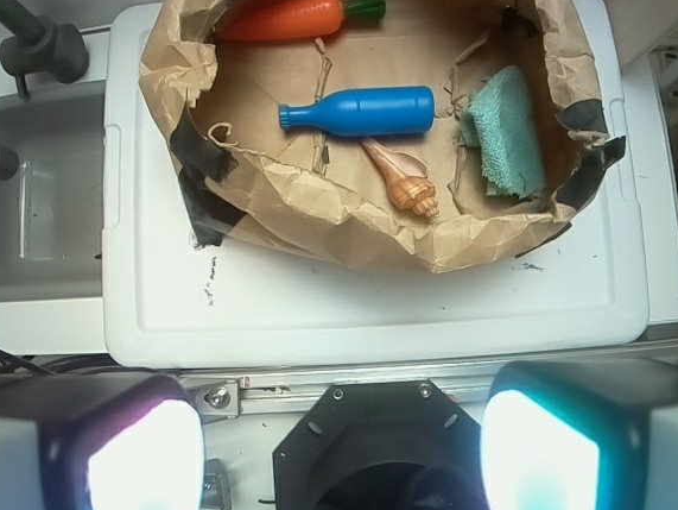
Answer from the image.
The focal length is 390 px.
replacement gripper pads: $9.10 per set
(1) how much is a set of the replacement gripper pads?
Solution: $9.10
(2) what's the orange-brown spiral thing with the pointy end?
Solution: It's a seashell.
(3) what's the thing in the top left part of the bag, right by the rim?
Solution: a toy carrot
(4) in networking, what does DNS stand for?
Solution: Domain Name System
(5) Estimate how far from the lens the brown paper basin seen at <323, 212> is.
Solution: Approximately 183 mm
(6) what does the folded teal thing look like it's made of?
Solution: It looks like a textured fabric, similar to towel cloth.
